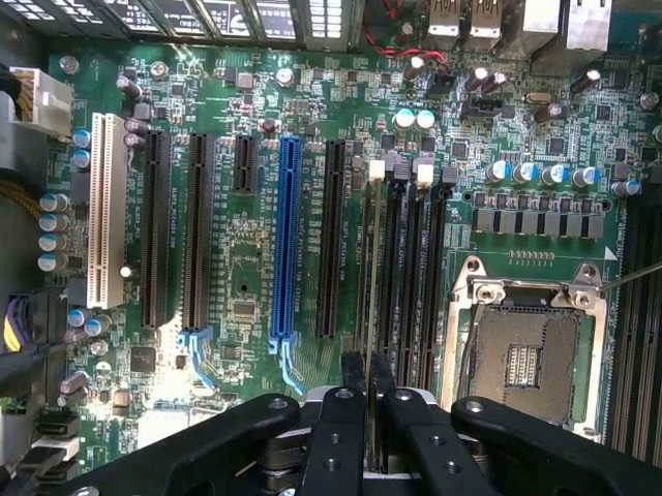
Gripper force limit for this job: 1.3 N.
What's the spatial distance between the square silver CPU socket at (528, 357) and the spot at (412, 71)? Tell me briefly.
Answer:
Straight line: 14.3 cm.
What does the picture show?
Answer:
A black robotic gripper is positioned over a green computer motherboard.
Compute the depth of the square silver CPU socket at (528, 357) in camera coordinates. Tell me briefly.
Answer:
19.3 cm.
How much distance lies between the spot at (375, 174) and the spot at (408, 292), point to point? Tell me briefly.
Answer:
roughly 5.7 cm
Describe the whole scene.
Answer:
A green motherboard sits inside a computer case, seen from above. It has several long expansion slots, including a blue one and a cream one, along with memory slots and a metal-framed processor socket on the right. A black gripper reaches in from the bottom, with its fingers near the memory slots.
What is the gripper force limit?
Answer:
The gripper force limit is 1.3 N.
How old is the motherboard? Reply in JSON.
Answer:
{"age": null, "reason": "can't tell from the photo"}
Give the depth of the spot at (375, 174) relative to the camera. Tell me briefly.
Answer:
17.0 cm.
